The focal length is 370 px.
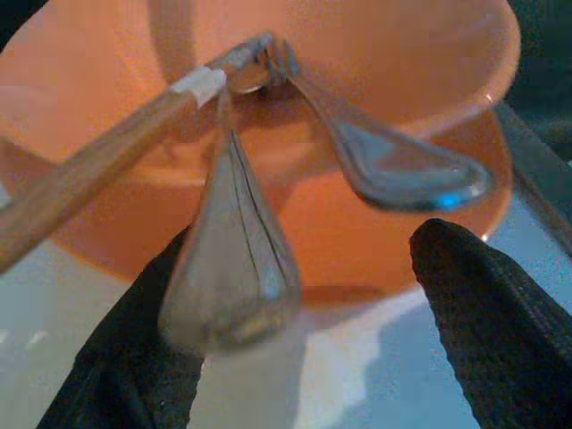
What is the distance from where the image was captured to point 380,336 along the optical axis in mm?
130

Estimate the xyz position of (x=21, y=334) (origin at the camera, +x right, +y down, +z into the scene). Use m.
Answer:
(-0.105, 0.047, 0.143)

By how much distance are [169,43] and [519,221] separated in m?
0.188

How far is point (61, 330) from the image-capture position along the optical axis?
0.142 metres

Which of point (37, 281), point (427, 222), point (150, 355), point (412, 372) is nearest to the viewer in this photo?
point (150, 355)

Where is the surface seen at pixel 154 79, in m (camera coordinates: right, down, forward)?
(-0.066, -0.067, 0.179)

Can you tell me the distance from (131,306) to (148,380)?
14 millimetres

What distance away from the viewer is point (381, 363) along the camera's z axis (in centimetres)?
12.5

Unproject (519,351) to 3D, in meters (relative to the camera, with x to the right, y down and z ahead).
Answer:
(0.040, 0.024, 0.062)

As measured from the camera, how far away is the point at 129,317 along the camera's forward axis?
6.6 cm

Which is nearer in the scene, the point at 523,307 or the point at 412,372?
the point at 523,307

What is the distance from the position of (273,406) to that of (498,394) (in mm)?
76

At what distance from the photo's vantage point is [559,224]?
152 millimetres

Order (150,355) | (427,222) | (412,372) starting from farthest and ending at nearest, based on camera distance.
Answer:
1. (412,372)
2. (427,222)
3. (150,355)

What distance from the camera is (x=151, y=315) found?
6.6cm

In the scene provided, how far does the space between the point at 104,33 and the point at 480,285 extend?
193 millimetres

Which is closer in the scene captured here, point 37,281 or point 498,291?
point 498,291

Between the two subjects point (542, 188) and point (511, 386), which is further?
point (542, 188)

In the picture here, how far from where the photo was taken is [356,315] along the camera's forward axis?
0.438 feet

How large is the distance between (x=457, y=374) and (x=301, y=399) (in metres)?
0.060

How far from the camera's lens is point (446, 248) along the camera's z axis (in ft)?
0.282

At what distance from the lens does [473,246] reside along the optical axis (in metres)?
0.081

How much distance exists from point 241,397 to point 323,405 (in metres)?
0.028
